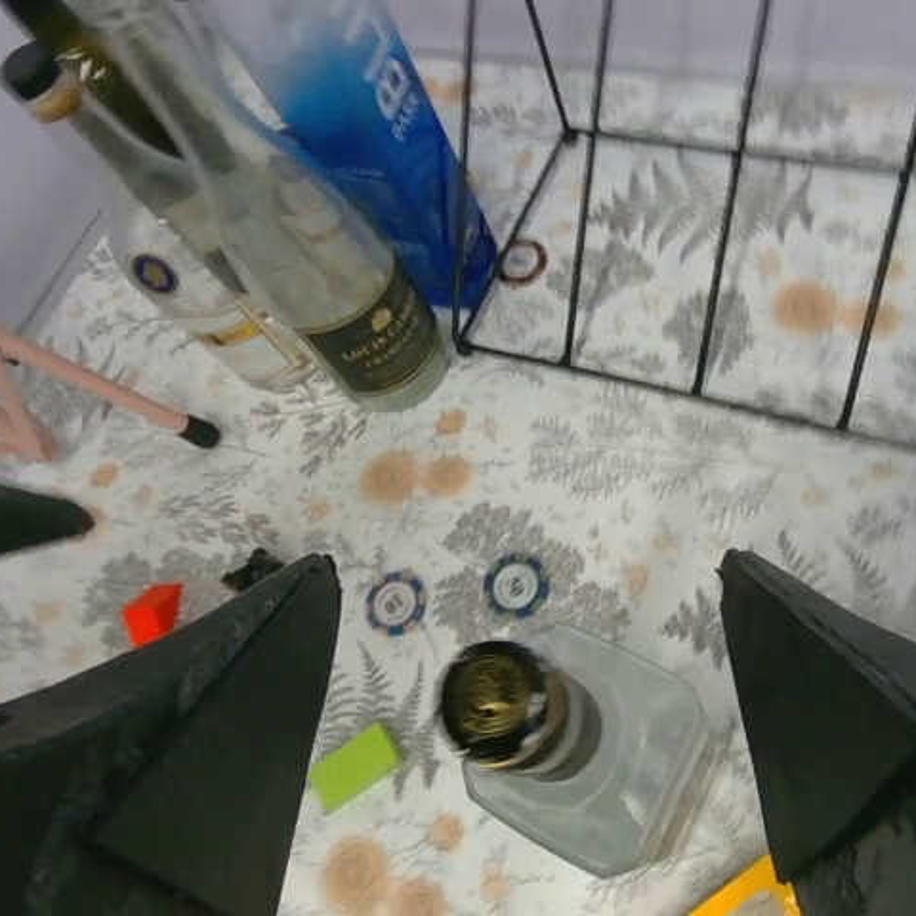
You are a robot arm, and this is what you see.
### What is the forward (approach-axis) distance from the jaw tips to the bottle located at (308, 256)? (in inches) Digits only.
11.0

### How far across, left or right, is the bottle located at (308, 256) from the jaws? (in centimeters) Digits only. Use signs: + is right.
-11.7

